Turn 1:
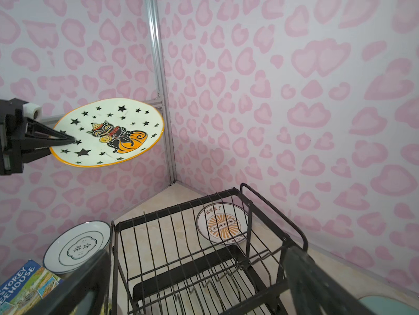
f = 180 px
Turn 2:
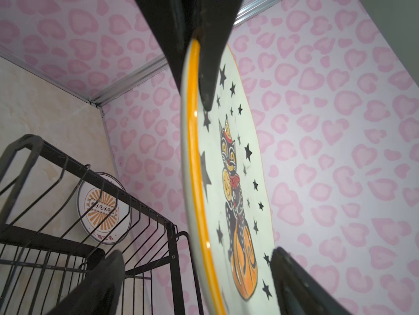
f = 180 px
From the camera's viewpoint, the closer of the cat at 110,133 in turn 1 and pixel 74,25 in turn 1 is the cat at 110,133 in turn 1.
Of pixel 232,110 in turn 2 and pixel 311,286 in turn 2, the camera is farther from pixel 232,110 in turn 2.
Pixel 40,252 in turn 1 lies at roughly 57.7 cm from the camera.
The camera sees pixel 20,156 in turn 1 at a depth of 26.4 cm.
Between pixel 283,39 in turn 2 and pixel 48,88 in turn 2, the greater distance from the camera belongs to pixel 283,39 in turn 2.
